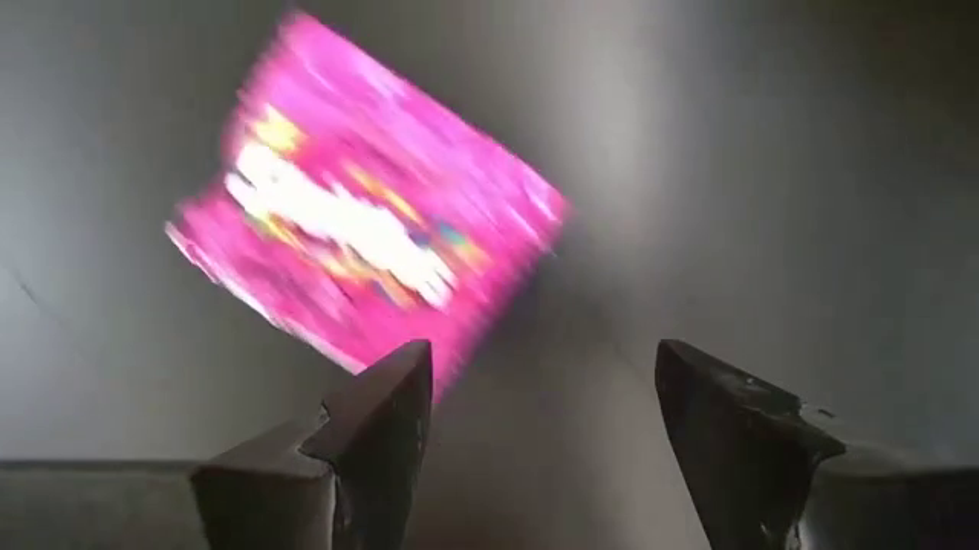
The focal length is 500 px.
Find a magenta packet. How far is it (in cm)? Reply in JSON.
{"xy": [372, 223], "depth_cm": 12.9}
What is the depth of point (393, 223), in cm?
13.0
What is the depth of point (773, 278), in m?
0.137
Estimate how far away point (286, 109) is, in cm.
12.1
